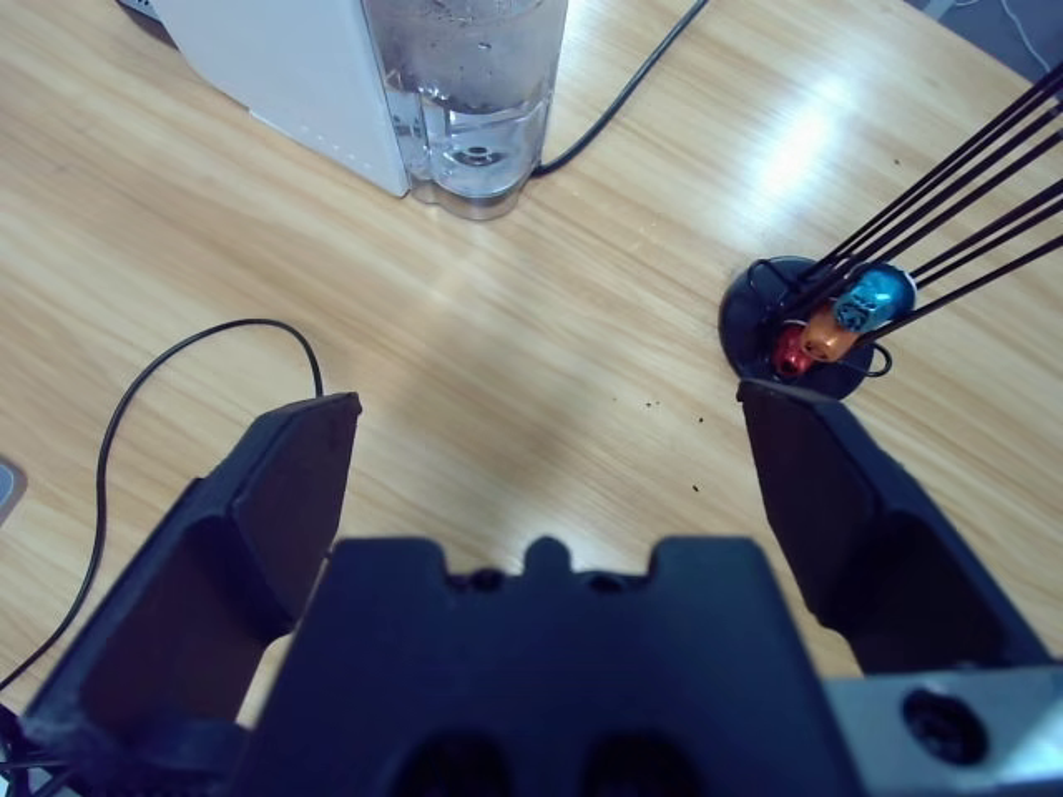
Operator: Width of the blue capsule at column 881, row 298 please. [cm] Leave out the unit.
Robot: 2.5
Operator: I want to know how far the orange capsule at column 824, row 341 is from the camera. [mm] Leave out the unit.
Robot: 277
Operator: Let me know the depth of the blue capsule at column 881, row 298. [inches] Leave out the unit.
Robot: 9.5
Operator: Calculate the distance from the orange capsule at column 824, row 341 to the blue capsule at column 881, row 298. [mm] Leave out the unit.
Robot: 39
